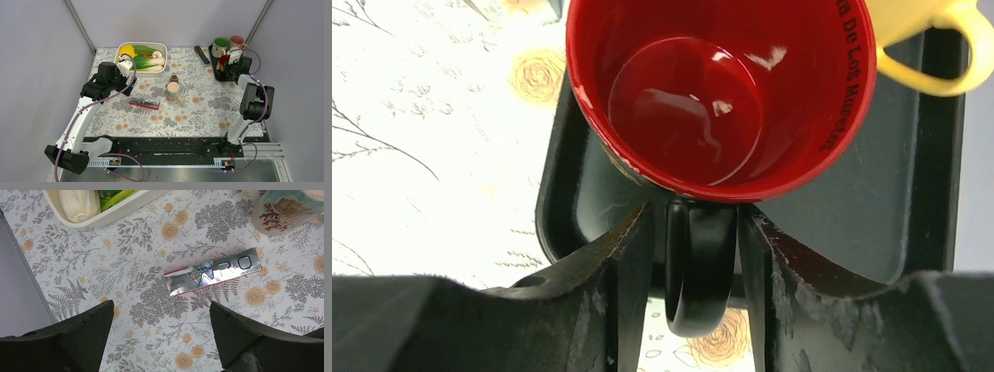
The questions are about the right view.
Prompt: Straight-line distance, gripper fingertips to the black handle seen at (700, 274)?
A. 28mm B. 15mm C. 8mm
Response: A.

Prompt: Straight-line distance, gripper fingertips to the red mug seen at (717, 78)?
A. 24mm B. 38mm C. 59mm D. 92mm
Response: C.

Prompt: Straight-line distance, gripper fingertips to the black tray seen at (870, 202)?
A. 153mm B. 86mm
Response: A.

